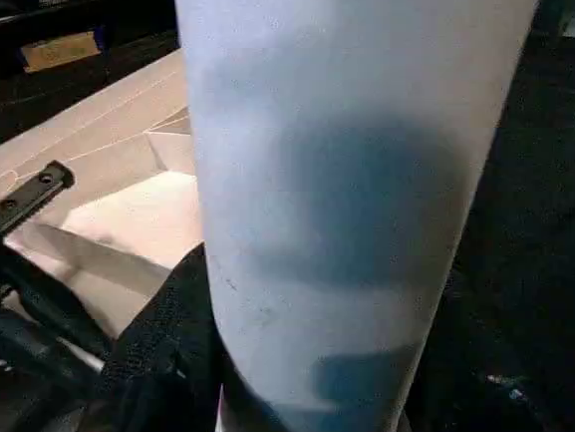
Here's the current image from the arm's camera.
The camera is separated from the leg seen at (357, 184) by 51 mm.
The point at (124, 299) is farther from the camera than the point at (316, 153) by 217 mm.
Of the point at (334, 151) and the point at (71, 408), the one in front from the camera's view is the point at (334, 151).
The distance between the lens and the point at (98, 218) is 334 mm.
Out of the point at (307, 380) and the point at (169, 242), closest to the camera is the point at (307, 380).
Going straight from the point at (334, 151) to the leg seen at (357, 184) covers 5 mm.
